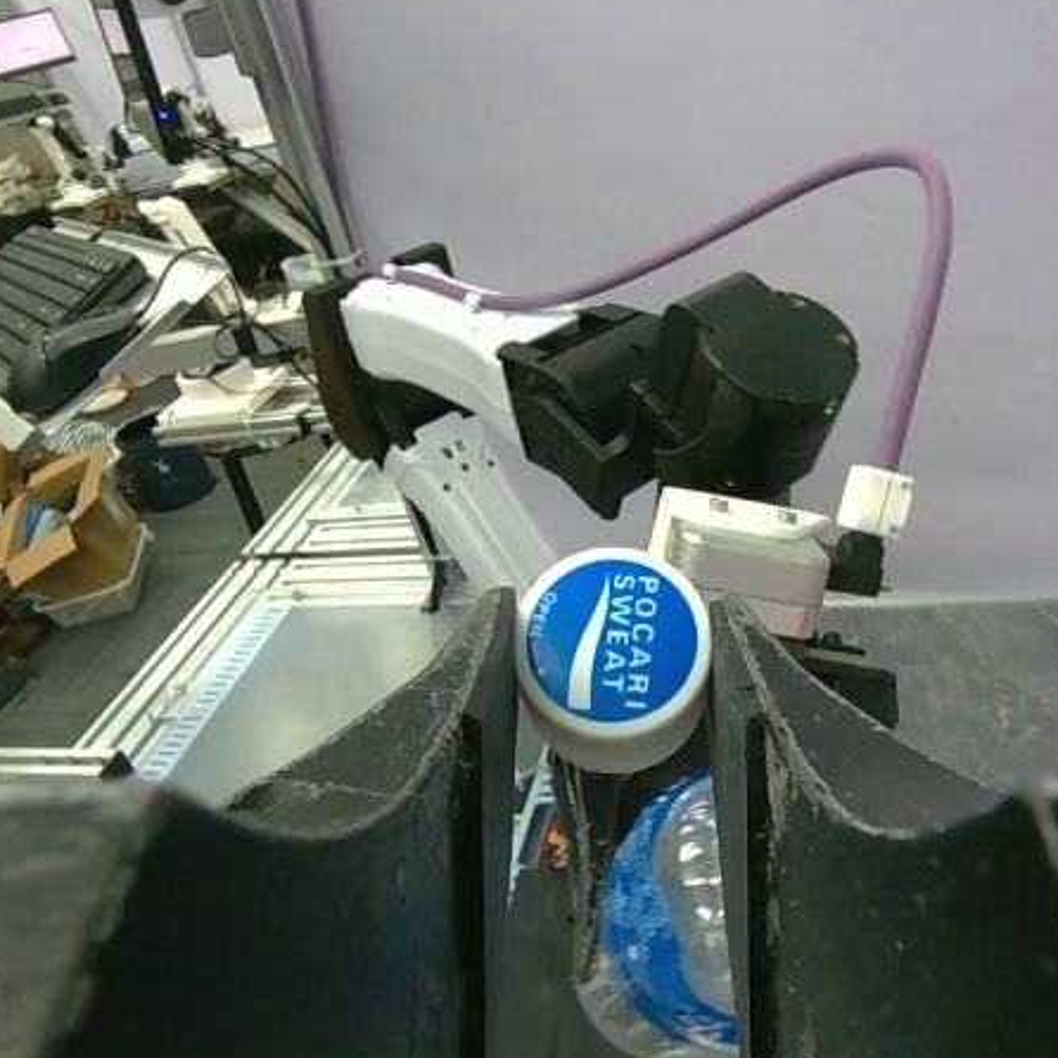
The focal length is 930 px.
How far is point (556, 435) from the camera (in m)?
0.398
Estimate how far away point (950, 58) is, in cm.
65.1
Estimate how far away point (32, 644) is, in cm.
246.3
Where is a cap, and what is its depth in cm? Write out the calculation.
Pixel: (615, 629)
Edge pixels: (613, 549), (613, 772)
Apparent size = 772 - 549 = 223 px
Physical size ≈ 3.1 cm
Depth = focal length · physical size / apparent size = 930 · 3.1 / 223 = 12.9 cm
